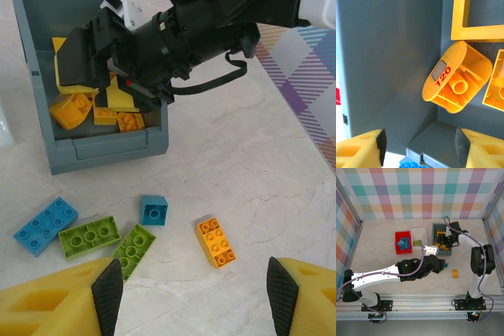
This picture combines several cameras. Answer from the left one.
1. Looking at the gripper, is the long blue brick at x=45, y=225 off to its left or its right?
Left.
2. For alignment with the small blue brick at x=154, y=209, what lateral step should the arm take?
5.0 cm to the left.
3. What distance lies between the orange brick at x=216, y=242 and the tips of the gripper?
28.8 cm.
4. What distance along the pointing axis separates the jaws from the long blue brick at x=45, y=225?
18.3 cm.
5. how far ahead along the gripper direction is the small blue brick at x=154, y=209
23.0 cm.
